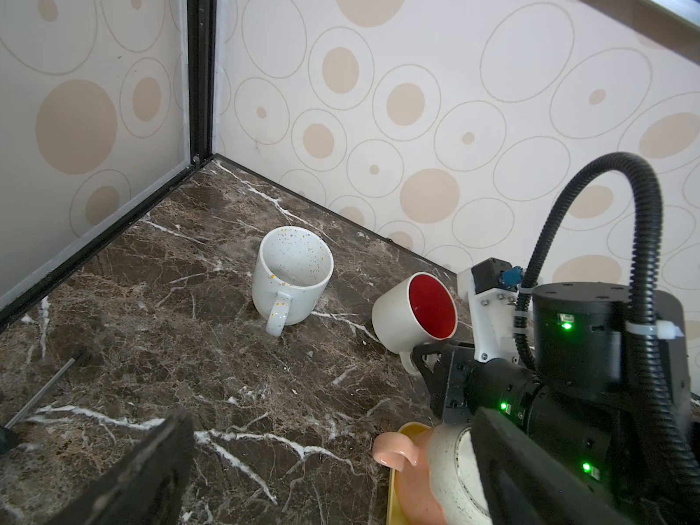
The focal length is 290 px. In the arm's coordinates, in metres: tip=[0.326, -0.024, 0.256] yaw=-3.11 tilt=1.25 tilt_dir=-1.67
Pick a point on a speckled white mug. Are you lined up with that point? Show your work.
Speckled white mug: at (294, 267)
Going straight down, the gripper lands at: (233, 515)
Error right in the picture ≈ 0.025 m
Error up in the picture ≈ 0.256 m
Picture right, in the arm's axes = (cos(yaw), sin(yaw)) = (cos(-3.11), sin(-3.11)) = (-1.000, -0.032)
Picture up, in the arm's axes = (-sin(yaw), cos(yaw)) = (0.032, -1.000)
Move = error right · picture right + error up · picture up = 0.025 · (-1.000, -0.032) + 0.256 · (0.032, -1.000) = (-0.017, -0.257) m
Goal = tip + move = (0.326, -0.024) + (-0.017, -0.257) = (0.309, -0.281) m
Length of the move = √((-0.017)² + (-0.257)²) = 0.258 m
Lined up (within 0.02 m)? 0.258 ≥ 0.02, so no
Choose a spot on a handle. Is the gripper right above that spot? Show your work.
Handle: at (277, 320)
Going straight down, the gripper lands at: (233, 515)
Error right in the picture ≈ 0.002 m
Error up in the picture ≈ 0.142 m
Picture right, in the arm's axes = (cos(yaw), sin(yaw)) = (cos(-3.11), sin(-3.11)) = (-1.000, -0.032)
Picture up, in the arm's axes = (-sin(yaw), cos(yaw)) = (0.032, -1.000)
Move = error right · picture right + error up · picture up = 0.002 · (-1.000, -0.032) + 0.142 · (0.032, -1.000) = (0.003, -0.142) m
Goal = tip + move = (0.326, -0.024) + (0.003, -0.142) = (0.329, -0.166) m
Length of the move = √(0.003² + (-0.142)²) = 0.142 m
Lined up (within 0.02 m)? 0.142 ≥ 0.02, so no
